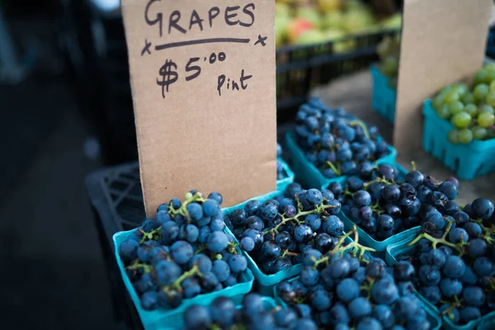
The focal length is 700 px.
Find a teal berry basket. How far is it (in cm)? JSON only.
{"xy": [259, 275], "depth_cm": 65.5}
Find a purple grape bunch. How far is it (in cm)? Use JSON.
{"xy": [181, 253], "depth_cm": 61.5}
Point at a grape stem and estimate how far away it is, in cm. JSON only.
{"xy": [299, 214], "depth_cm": 68.5}
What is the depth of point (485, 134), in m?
0.804
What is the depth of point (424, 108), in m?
0.879
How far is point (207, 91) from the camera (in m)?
0.691
